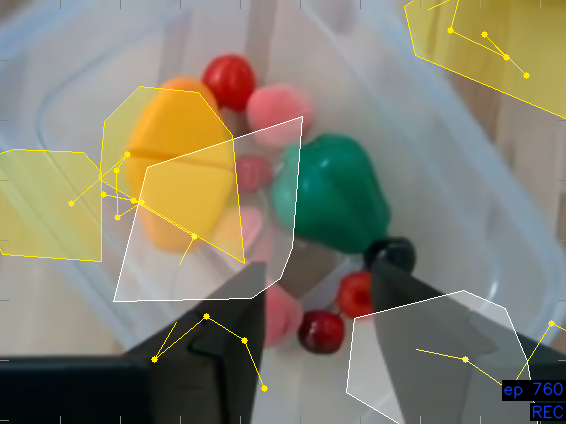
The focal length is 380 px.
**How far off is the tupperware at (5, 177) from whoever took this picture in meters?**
Looks like 0.189 metres.

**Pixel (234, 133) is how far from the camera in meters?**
Depth: 0.197 metres.

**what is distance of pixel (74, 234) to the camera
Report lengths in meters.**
The camera is 0.190 metres from pixel (74, 234).

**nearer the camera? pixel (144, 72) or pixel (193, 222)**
Pixel (193, 222).

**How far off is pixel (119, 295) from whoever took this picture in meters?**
0.190 metres, roughly.

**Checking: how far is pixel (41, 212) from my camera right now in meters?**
Approximately 0.189 metres.

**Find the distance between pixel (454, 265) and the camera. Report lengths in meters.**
Around 0.210 metres.

